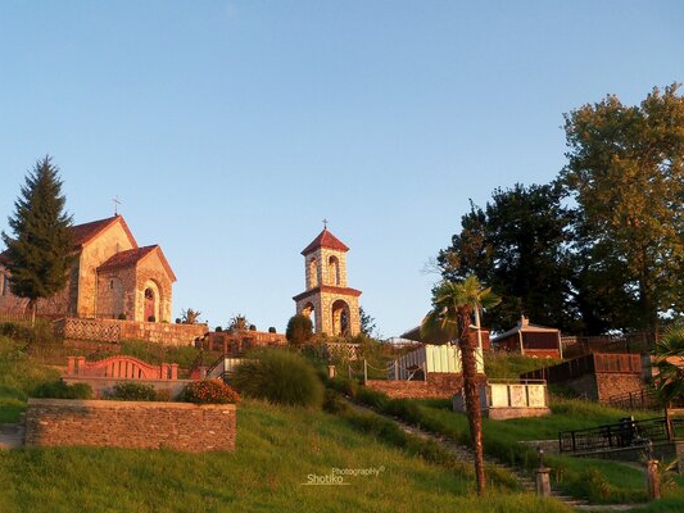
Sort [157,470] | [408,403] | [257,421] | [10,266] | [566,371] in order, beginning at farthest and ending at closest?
1. [10,266]
2. [566,371]
3. [408,403]
4. [257,421]
5. [157,470]

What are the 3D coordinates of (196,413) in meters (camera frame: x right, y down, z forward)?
(-3.79, 4.10, 23.01)

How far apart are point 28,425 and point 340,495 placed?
7835 millimetres

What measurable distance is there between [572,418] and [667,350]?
326 inches

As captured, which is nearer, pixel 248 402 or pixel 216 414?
pixel 216 414

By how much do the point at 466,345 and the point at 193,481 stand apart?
7622 millimetres

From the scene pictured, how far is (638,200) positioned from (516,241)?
12.1 meters

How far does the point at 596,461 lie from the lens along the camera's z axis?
26336 millimetres

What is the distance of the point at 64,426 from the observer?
21684 mm

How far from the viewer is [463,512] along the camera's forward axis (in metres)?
19.4

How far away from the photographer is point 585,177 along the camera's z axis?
5007 centimetres

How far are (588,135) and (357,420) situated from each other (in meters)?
27.6

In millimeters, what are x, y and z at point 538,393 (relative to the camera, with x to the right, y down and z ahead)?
(7372, 5132, 33163)

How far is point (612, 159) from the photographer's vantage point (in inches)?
1876

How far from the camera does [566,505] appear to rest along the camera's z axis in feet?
68.1

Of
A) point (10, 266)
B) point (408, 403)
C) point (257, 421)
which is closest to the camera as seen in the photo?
point (257, 421)

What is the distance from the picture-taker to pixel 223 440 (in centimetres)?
2292

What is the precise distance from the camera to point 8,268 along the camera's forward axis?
1835 inches

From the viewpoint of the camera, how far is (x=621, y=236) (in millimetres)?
46200

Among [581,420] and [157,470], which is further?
[581,420]

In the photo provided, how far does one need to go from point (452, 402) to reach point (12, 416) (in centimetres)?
1675

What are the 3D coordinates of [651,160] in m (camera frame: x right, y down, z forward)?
(17.12, -5.29, 48.93)
